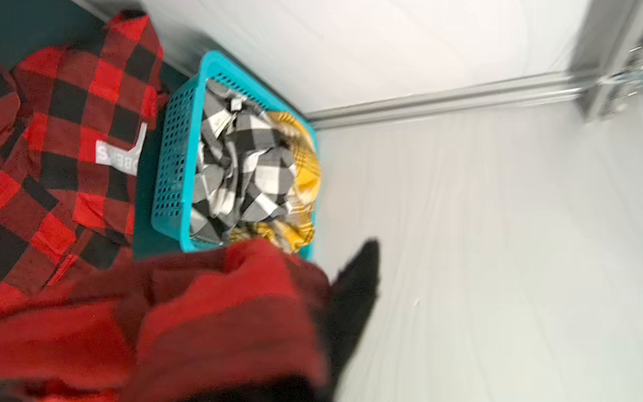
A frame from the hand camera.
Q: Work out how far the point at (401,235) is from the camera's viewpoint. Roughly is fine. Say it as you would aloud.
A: sixty-three centimetres
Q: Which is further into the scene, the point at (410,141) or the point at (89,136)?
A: the point at (410,141)
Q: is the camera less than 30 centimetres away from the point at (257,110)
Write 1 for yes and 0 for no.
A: 0
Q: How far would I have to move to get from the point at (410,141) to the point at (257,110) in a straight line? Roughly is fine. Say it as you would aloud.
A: twenty-seven centimetres
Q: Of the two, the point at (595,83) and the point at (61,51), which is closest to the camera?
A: the point at (61,51)
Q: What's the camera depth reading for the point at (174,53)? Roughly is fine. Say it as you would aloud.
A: fifty-one centimetres
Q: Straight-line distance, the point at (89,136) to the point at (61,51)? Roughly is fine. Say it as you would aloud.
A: nine centimetres
